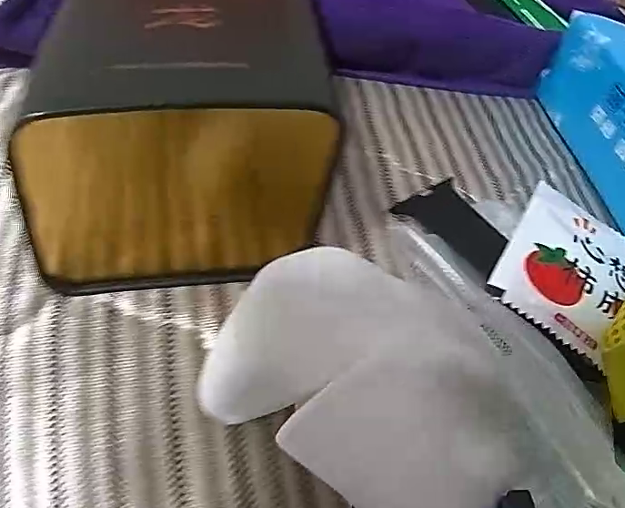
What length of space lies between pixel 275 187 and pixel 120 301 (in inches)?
2.15

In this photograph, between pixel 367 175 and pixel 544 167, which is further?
pixel 544 167

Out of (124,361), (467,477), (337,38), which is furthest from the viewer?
(337,38)

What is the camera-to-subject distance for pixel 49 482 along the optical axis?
0.389ft

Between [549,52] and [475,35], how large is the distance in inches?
1.72

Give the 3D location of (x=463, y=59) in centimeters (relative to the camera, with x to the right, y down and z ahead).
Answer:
(6.6, -9.4, 24.9)

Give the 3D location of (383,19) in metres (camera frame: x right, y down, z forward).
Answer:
(0.025, -0.102, 0.227)

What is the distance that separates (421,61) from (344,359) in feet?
0.613

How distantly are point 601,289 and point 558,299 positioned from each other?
2.2cm

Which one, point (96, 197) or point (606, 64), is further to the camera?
point (606, 64)

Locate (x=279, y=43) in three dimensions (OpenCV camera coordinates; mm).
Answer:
(-10, -53, 135)

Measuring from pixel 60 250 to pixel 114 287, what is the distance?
2.1cm

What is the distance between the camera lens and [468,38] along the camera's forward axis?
24.0cm

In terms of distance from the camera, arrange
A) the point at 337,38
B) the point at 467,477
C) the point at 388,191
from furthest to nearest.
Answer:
the point at 337,38
the point at 388,191
the point at 467,477

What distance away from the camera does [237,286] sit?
0.162m

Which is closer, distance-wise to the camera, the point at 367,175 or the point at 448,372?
the point at 448,372

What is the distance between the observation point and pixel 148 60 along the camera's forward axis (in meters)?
0.122

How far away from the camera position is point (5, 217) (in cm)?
16.6

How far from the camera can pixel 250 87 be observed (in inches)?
4.76

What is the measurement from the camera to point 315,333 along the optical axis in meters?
0.106

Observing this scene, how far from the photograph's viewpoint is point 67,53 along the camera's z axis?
0.121 metres

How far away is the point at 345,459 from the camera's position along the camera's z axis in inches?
3.56

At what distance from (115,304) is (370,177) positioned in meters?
0.102
